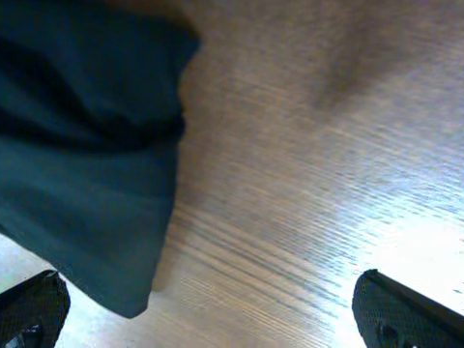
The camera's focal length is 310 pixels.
<question>Which way must you shift to be aligned with the cloth at pixel (43, 101): left or right?</question>
<answer>left</answer>
<question>What's the gripper-frame vertical offset between the gripper's line and the cloth at pixel (43, 101)?</question>
<answer>up by 3.9 centimetres</answer>
<question>find the forward offset of the cloth at pixel (43, 101) from the fingertips along the gripper's pointing direction</question>
<answer>8.6 centimetres</answer>
